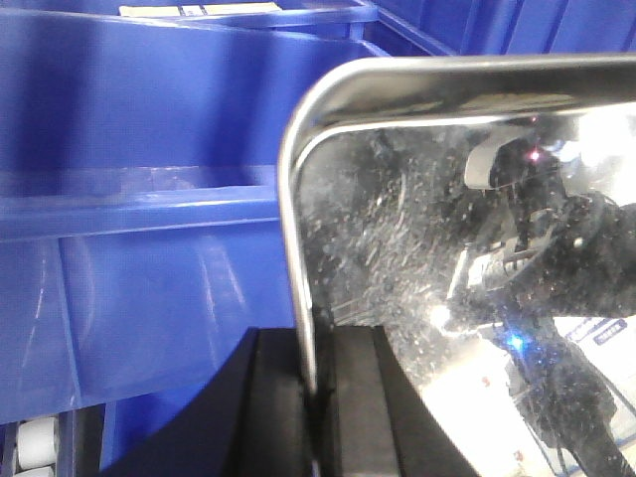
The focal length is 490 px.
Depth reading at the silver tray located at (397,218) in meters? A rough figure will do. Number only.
0.16
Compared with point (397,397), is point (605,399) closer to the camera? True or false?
false
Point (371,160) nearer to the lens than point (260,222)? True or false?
true
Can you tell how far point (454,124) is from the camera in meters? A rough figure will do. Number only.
0.16
